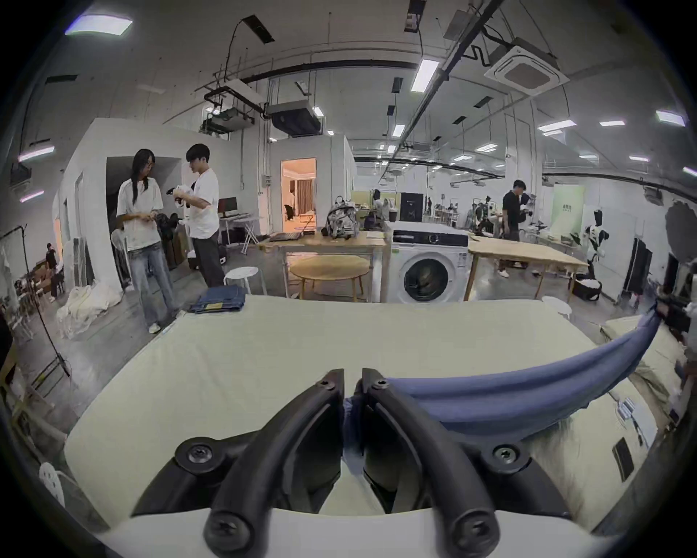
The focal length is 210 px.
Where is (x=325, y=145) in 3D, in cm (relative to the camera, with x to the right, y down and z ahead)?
(-70.1, -403.6, 535.9)

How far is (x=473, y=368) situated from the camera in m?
0.550

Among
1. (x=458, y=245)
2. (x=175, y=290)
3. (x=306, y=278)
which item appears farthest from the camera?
(x=175, y=290)

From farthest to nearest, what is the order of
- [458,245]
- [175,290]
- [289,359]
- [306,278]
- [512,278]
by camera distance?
[512,278] > [175,290] > [306,278] > [458,245] > [289,359]

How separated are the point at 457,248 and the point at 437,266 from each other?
7.83 inches

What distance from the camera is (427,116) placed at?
6576 millimetres

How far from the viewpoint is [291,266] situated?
1908 millimetres

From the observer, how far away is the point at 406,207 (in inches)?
296.61

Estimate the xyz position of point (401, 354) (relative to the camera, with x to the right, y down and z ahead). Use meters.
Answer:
(0.175, 0.249, 0.641)

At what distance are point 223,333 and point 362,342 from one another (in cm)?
53.0

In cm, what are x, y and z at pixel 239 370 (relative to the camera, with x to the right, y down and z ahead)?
(-32.8, 27.5, 52.9)

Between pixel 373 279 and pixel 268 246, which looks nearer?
pixel 268 246

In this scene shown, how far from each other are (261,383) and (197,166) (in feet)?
6.173

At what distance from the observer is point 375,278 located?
1.823 m

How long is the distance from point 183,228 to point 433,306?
5.038 m

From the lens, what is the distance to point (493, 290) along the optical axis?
8.721 ft

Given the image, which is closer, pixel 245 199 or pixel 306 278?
pixel 306 278

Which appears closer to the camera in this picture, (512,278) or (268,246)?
(268,246)

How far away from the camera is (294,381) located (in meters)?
0.520

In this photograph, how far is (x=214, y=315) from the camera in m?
0.786

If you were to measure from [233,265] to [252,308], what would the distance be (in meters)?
3.001

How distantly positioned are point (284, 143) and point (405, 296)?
630.7 cm

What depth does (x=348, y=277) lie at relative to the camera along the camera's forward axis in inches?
65.50
